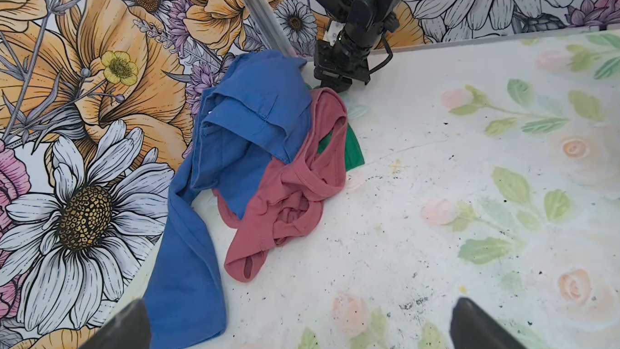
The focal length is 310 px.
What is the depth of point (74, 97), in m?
0.510
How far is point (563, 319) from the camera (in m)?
0.274
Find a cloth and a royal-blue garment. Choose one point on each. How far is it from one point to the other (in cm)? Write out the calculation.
Cloth: at (283, 211), depth ≈ 45.5 cm
Royal-blue garment: at (253, 118), depth ≈ 45.0 cm
Gap in the image plane ≈ 13.6 cm
Depth gap = 45.5 - 45.0 = 0.5 cm
Distance = √(gap in the image plane² + depth gap²) = √(13.6² + 0.5²) = 13.6 cm
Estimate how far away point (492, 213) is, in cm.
35.3
